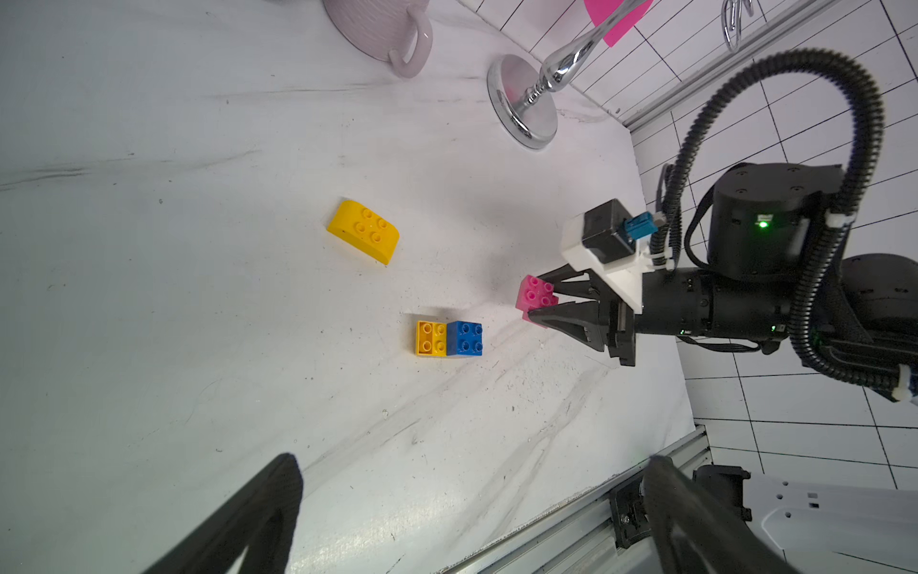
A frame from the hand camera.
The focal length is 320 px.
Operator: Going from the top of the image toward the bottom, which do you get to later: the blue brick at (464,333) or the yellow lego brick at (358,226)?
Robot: The blue brick
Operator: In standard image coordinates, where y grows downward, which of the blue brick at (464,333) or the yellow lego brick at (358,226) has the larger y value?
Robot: The blue brick
